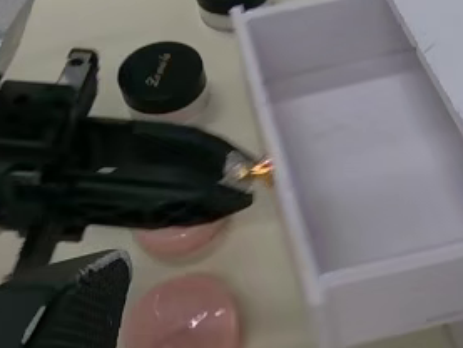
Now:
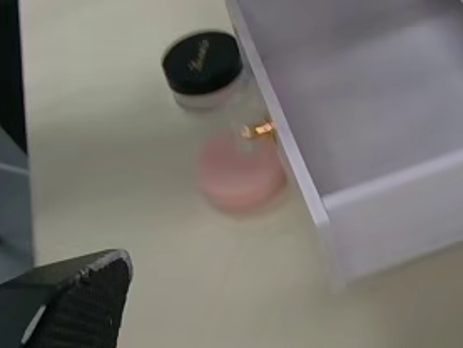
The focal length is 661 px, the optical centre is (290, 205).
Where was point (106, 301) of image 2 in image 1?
on the gripper
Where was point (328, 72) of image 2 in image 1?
[282, 125]
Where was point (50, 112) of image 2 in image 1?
out of view
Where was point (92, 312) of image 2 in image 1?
on the gripper
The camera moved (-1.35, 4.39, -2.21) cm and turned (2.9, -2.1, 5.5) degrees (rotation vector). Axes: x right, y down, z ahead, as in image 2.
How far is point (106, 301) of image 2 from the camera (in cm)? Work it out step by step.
In image 1: it moves with the camera, so can't triangulate
Depth ~ 9.1 cm
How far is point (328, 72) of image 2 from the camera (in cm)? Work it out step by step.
In image 1: (282, 125)
Lens distortion: small
With the camera's turn undone = (282, 125) rotated by (-2.9, 2.1, -5.5) degrees = (300, 159)
Disparity in y = 159 - 72 = 87 px
Pixels from centre = 159 - 205 = -46 px
Depth = (focal length * move down - pixels from centre * move ahead) / disparity = (661 * 4.39 - (-46) * (-2.21)) / 87 = (2901.79 - 101.66) / 87 = 2800.13 / 87 = 32.2 cm
